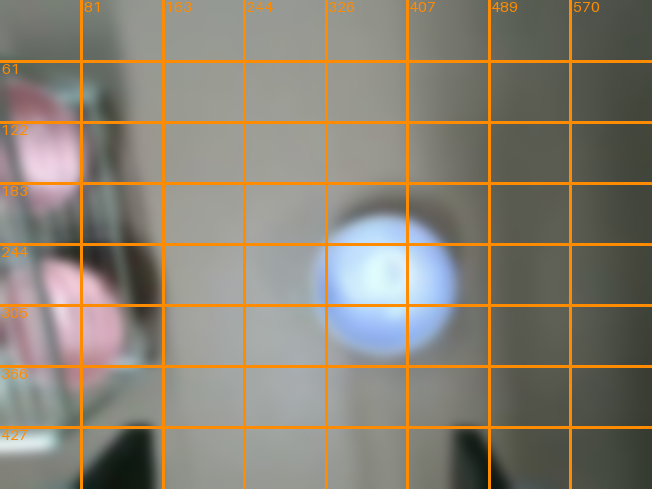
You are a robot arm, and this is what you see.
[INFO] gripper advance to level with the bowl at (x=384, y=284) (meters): 0.382
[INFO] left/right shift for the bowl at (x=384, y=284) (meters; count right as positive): +0.056
